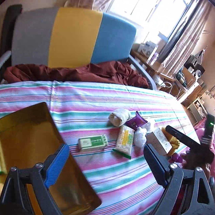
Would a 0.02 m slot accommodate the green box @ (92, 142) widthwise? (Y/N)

N.

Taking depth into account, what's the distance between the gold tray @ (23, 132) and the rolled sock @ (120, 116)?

Around 0.288 m.

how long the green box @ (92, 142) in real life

Around 0.074 m.

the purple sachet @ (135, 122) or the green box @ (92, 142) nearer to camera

The green box.

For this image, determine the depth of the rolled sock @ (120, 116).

Around 0.304 m.

